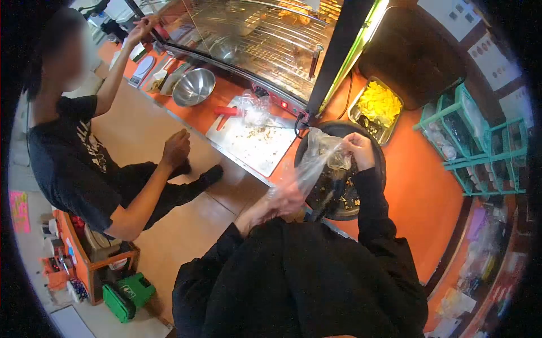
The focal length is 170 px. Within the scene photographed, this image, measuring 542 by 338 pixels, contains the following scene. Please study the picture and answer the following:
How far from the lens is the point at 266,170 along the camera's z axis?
23.97 inches

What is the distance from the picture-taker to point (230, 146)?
0.618 metres

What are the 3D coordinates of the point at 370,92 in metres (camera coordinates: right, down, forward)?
(0.414, -0.357, 0.602)

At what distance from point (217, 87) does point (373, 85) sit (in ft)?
2.249

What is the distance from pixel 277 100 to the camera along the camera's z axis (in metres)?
0.570

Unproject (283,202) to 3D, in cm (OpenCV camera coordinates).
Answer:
(2.3, 6.9, 43.8)

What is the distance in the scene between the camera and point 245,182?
1371mm

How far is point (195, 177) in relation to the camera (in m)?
1.437

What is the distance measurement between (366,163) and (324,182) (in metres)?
0.230

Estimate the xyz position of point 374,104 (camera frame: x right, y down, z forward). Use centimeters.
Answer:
(42.2, -30.1, 60.2)

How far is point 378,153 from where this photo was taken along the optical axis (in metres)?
0.559

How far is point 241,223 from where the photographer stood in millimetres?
426

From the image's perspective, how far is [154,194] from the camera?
1.494 ft

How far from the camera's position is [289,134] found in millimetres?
624

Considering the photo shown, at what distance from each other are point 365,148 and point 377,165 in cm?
25.5
